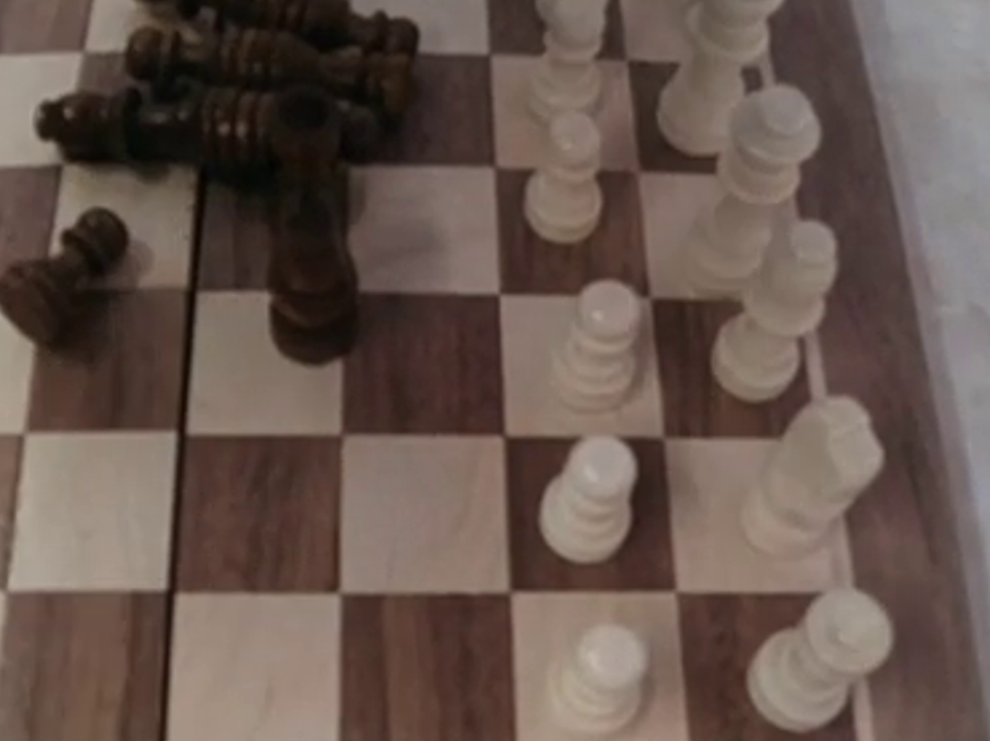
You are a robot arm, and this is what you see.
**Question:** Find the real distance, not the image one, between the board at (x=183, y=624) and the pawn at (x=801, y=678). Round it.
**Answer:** 4 inches

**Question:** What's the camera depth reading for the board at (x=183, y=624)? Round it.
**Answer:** 9 inches

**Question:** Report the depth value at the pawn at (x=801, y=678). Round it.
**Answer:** 9 inches

